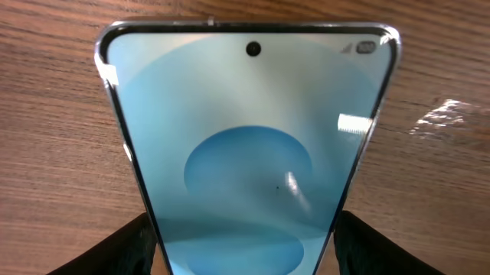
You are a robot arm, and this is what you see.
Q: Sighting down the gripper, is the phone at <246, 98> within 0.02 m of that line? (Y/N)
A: N
